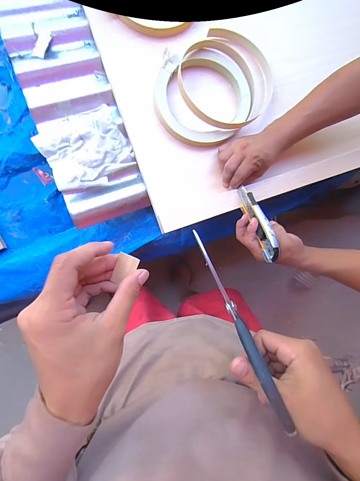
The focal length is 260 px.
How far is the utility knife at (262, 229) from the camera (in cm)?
49.3
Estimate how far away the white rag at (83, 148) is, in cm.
52.5
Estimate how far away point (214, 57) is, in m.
0.524
